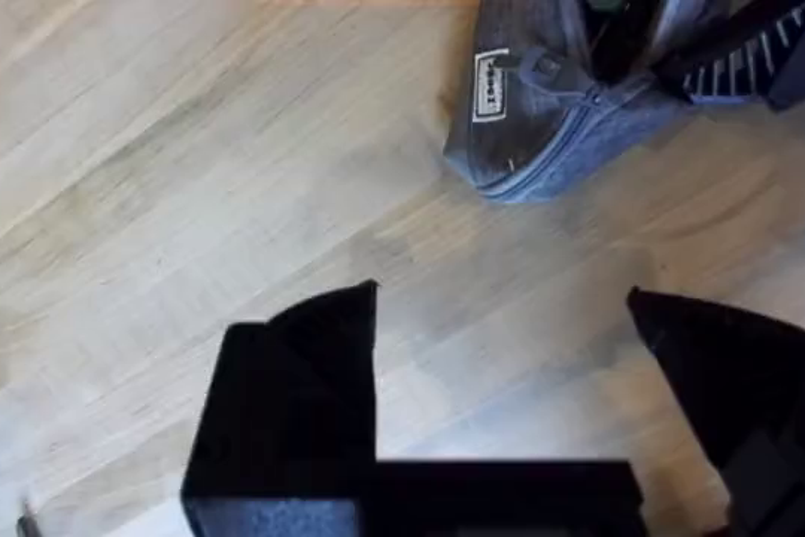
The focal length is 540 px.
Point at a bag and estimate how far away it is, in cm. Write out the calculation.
Location: (547, 121)
Endpoints: (458, 101), (686, 101)
Span in the image = 686 - 458 = 228 px
Real span ≈ 12.0 cm
Depth = focal length · real span / span in the image = 540 · 12.0 / 228 = 28.4 cm
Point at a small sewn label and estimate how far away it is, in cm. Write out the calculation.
Location: (491, 75)
Endpoints: (489, 121), (491, 51)
Span in the image = √((491 - 489)² + (121 - 51)²) = 70 px
Real span ≈ 3.7 cm
Depth = focal length · real span / span in the image = 540 · 3.7 / 70 = 28.5 cm
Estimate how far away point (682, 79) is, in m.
0.266
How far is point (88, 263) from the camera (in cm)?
39.2
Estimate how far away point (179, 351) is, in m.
0.390
